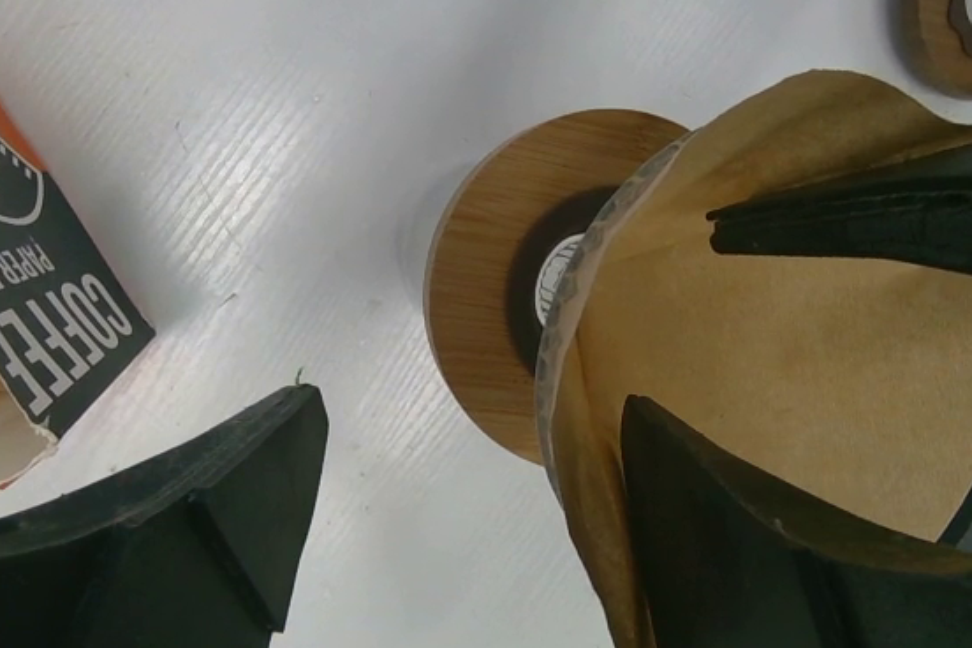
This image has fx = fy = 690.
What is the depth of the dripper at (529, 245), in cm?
17.9
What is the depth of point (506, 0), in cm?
30.6
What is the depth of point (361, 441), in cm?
32.7
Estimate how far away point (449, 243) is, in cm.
17.4
